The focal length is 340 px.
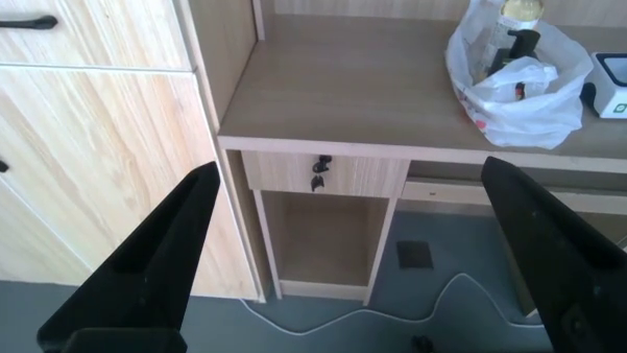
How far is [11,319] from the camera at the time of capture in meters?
0.962

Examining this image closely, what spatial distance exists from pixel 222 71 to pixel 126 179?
0.265 m

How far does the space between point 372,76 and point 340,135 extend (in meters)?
0.175

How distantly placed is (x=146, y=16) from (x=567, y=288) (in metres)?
0.471

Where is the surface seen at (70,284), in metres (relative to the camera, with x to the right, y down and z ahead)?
(-0.683, 0.304, 0.967)

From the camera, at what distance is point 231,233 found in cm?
72.5

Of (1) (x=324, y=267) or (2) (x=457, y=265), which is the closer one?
(1) (x=324, y=267)

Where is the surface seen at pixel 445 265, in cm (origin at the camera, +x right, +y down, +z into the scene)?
(41.8, 28.4, 109.0)

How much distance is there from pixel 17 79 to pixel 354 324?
903mm

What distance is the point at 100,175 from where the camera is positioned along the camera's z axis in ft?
2.034

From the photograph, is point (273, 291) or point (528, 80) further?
point (273, 291)

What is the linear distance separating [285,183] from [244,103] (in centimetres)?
15.3

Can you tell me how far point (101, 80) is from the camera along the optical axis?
479 mm

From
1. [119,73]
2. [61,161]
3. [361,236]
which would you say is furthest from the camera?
[361,236]

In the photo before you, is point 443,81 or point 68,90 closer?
point 68,90

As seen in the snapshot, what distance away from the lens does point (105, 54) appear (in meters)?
0.452

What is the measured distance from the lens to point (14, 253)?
0.852 m

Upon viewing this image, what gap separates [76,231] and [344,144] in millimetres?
633

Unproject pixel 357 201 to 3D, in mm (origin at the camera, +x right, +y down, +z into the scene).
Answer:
(138, 80, 1108)

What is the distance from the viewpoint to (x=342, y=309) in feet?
3.271

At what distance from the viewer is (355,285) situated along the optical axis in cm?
93.2

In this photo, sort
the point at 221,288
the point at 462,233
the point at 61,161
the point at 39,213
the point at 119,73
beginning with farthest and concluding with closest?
1. the point at 462,233
2. the point at 221,288
3. the point at 39,213
4. the point at 61,161
5. the point at 119,73

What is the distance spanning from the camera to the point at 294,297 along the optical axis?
101.6 centimetres
